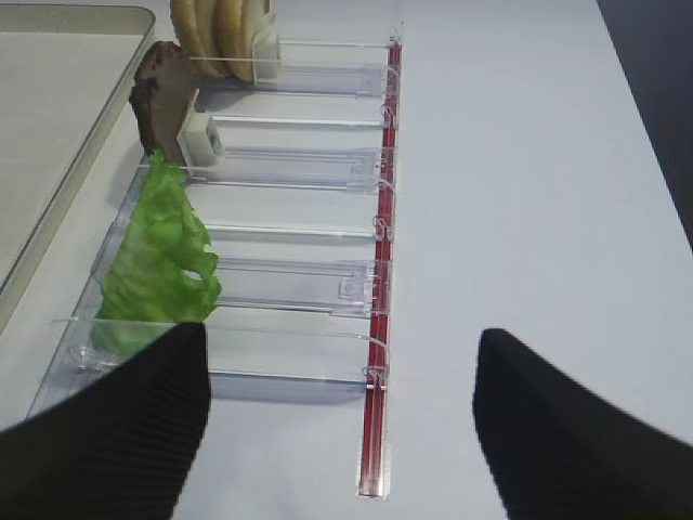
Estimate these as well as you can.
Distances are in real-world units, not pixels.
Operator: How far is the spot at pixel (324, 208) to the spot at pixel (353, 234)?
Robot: About 31 millimeters
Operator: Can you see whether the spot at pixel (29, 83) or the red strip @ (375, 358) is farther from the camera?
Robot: The spot at pixel (29, 83)
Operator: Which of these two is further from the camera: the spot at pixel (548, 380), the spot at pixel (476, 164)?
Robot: The spot at pixel (476, 164)
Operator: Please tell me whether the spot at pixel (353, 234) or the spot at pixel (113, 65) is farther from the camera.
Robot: The spot at pixel (113, 65)
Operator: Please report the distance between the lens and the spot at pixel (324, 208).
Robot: About 366 millimeters
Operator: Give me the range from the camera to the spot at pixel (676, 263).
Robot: About 330 millimeters
